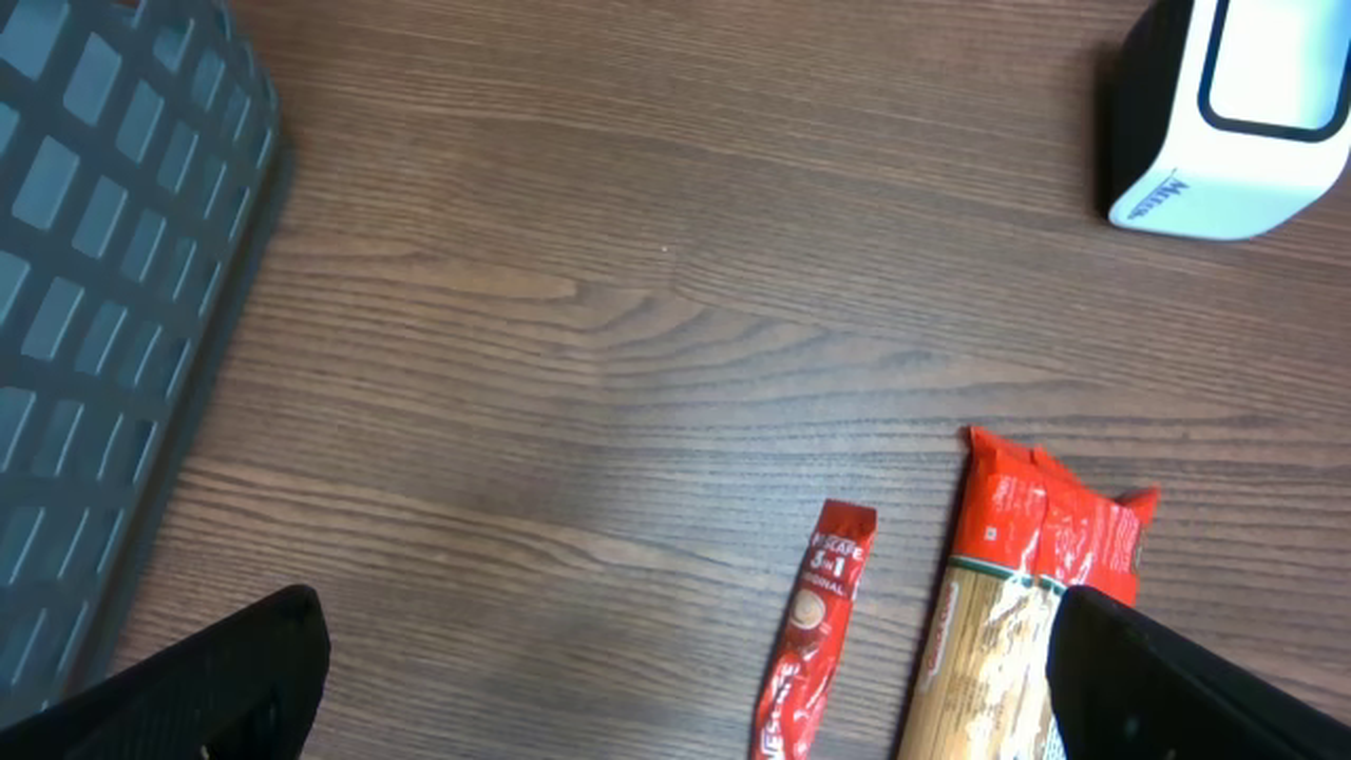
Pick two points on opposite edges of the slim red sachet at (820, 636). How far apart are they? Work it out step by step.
Physical span ~ 2.7 cm
Opposite edges: (784, 625), (843, 643)
Span in pixels = sqrt((843 - 784)**2 + (643 - 625)**2) = 62 px
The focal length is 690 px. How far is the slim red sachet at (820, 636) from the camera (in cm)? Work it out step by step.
Distance from the camera = focal length * physical span / span in pixels = 690 * 2.7 / 62 = 30.0 cm
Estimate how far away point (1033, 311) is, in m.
0.365
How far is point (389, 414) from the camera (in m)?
0.334
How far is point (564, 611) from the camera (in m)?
0.319
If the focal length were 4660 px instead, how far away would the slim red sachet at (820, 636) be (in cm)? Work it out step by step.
Distance from the camera = focal length * physical span / span in pixels = 4660 * 2.7 / 62 = 202.9 cm
